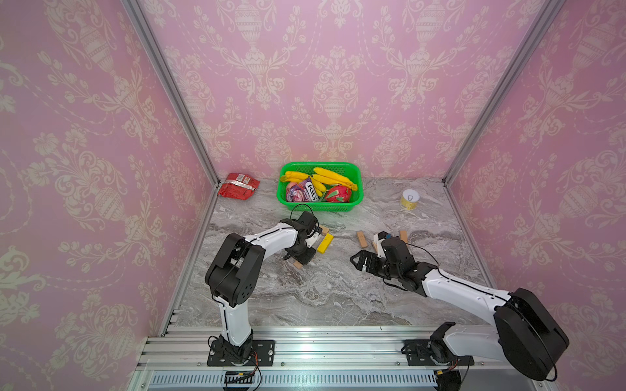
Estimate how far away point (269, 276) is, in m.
0.92
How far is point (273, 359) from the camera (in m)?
0.74
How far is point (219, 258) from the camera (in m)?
0.52
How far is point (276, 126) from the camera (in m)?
1.03
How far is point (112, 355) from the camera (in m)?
0.66
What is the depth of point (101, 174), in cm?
62.3
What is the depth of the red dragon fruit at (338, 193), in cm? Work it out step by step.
Edges: (324, 193), (351, 193)
Physical span: about 12.2 cm
Apparent span = 351 - 324 = 27 px
Focal length: about 240 px
Depth = focal length * physical span / apparent span = 240 * 12.2 / 27 = 108.4 cm
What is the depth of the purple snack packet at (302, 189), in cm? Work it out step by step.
Edges: (287, 189), (316, 189)
Physical span: about 13.0 cm
Apparent span = 316 - 287 = 29 px
Depth = focal length * physical span / apparent span = 240 * 13.0 / 29 = 107.6 cm
